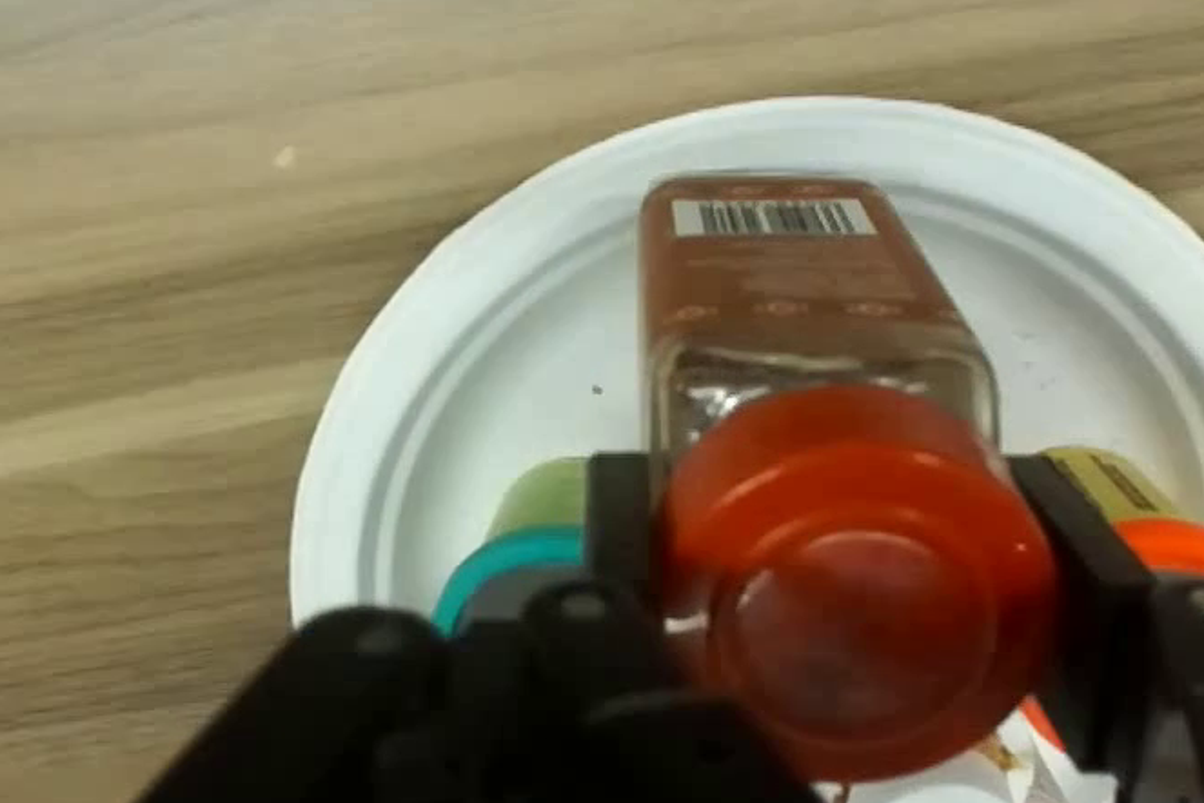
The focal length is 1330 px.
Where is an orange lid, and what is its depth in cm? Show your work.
Position in the image: (854, 580)
Edges: (735, 412), (972, 743)
Apparent size = √((972 − 735)² + (743 − 412)²) = 407 px
Physical size ≈ 4.4 cm
Depth = focal length × physical size / apparent size = 1330 × 4.4 / 407 = 14.4 cm
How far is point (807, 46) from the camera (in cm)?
26.6
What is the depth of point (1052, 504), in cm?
15.0
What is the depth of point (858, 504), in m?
0.136
